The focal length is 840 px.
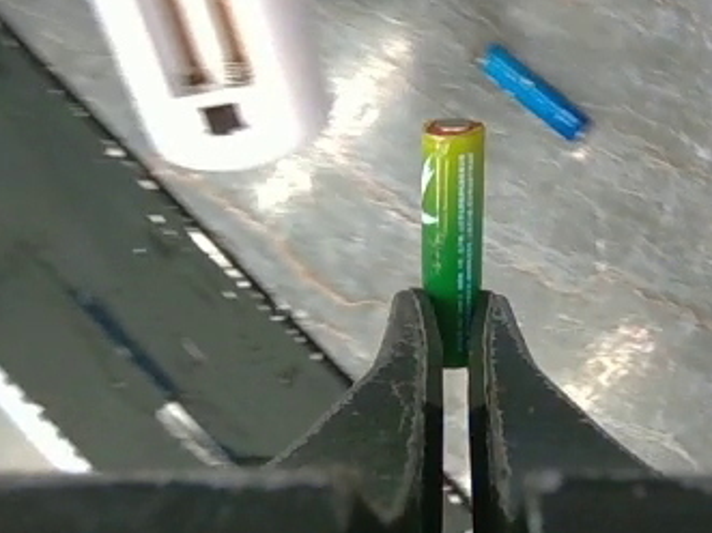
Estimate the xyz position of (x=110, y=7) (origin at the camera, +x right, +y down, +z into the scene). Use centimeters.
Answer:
(-5.3, -5.7, 18.8)

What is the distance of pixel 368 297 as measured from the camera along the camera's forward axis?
0.324 meters

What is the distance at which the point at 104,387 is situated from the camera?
0.373 metres

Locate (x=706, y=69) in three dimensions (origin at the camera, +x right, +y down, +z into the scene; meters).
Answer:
(0.115, -0.065, 0.262)

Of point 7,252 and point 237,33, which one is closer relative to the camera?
point 237,33

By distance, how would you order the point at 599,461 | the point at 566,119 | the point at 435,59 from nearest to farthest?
1. the point at 599,461
2. the point at 566,119
3. the point at 435,59

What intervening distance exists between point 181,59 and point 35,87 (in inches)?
7.15

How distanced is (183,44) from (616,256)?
0.166 metres

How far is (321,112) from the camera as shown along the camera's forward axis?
0.207 m

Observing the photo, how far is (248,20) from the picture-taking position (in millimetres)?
186

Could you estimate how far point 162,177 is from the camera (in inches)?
13.56

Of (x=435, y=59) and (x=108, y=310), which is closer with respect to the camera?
(x=435, y=59)

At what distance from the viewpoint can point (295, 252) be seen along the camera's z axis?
0.331 m

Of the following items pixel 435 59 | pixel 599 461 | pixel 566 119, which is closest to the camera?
pixel 599 461

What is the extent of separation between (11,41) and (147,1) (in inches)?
7.62

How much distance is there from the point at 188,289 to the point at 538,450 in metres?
0.282

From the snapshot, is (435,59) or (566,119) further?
(435,59)

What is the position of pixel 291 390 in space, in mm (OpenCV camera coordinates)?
(-24, 48, 343)

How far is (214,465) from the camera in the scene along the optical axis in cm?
36.1

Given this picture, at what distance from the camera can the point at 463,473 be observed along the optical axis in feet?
1.069

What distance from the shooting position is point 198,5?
188 millimetres

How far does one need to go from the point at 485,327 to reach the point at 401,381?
0.025 metres

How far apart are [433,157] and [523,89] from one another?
155 millimetres
